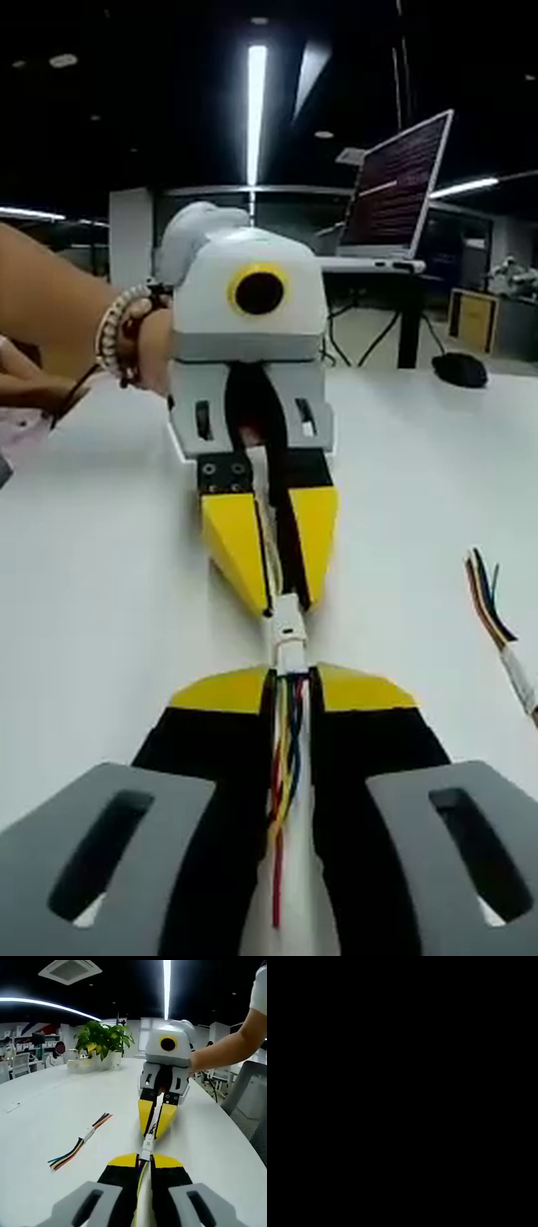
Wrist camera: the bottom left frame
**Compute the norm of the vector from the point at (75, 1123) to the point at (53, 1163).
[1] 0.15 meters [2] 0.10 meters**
[2] 0.10 meters

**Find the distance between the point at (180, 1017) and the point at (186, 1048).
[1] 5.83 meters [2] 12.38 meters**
[1] 5.83 meters

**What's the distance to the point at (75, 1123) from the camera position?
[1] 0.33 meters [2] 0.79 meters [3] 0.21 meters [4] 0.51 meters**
[3] 0.21 meters

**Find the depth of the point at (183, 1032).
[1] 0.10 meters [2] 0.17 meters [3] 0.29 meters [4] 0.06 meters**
[2] 0.17 meters

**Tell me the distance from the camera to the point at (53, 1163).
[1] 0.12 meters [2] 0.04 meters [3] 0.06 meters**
[1] 0.12 meters

